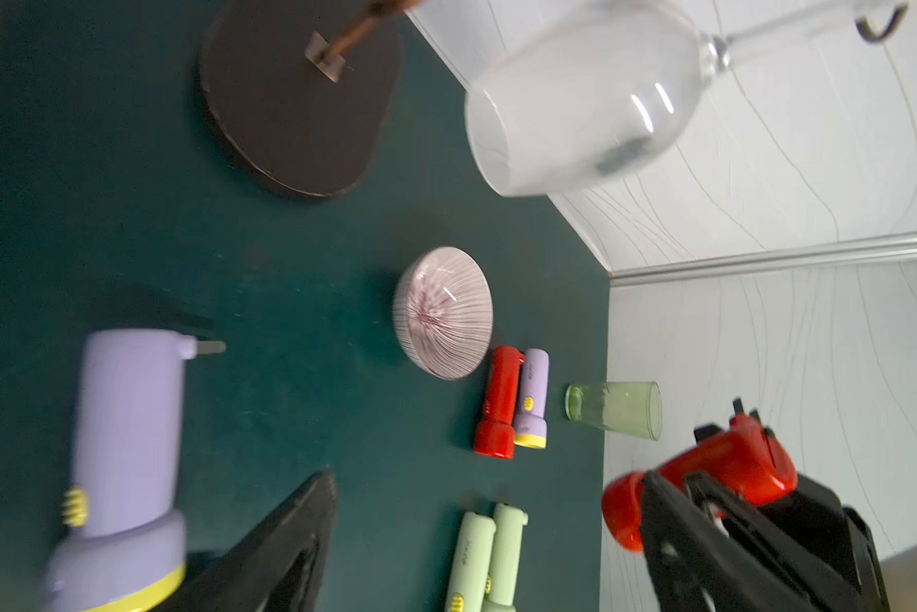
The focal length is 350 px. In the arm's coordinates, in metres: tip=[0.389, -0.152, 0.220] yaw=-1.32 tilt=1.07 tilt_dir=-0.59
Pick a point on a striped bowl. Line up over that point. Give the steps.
Striped bowl: at (440, 307)
Where the gripper would land: (222, 419)
Offset right in the image ≈ 0.173 m
Offset up in the image ≈ 0.083 m
Image right, in the arm's axes = (cos(yaw), sin(yaw)) = (cos(-1.32), sin(-1.32)) = (0.248, -0.969)
Image up, in the arm's axes = (-sin(yaw), cos(yaw)) = (0.969, 0.248)
Move = offset right × image right + offset up × image up = 0.173 × (0.248, -0.969) + 0.083 × (0.969, 0.248) = (0.123, -0.147) m
Target = tip + move = (0.389, -0.152) + (0.123, -0.147) = (0.512, -0.299) m
Distance to move = √(0.123² + (-0.147)²) = 0.192 m
Lined up already (within 0.02 m)? 0.192 ≥ 0.02, so no
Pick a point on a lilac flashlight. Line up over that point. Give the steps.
Lilac flashlight: at (530, 408)
Where the gripper would land: (222, 419)
Offset right in the image ≈ 0.328 m
Offset up in the image ≈ -0.027 m (as if seen from straight overhead; perspective puts the point's pixel above the landing spot)
Image right, in the arm's axes = (cos(yaw), sin(yaw)) = (cos(-1.32), sin(-1.32)) = (0.248, -0.969)
Image up, in the arm's axes = (-sin(yaw), cos(yaw)) = (0.969, 0.248)
Move = offset right × image right + offset up × image up = 0.328 × (0.248, -0.969) + (-0.027) × (0.969, 0.248) = (0.055, -0.325) m
Target = tip + move = (0.389, -0.152) + (0.055, -0.325) = (0.444, -0.477) m
Distance to move = √(0.055² + (-0.325)²) = 0.330 m
Lined up already (within 0.02 m)? 0.330 ≥ 0.02, so no
